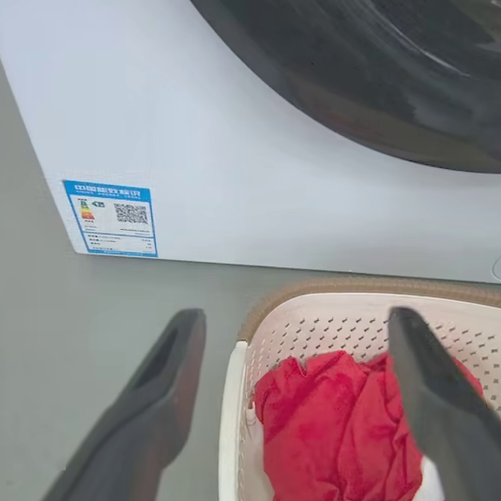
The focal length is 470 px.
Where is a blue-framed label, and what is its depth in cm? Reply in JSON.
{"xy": [112, 207], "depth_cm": 43.9}
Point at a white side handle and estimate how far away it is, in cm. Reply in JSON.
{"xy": [233, 390], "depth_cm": 31.8}
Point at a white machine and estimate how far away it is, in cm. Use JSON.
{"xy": [195, 172], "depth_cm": 39.3}
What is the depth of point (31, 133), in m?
0.357
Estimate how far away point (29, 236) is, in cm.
52.3
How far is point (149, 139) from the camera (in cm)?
35.9
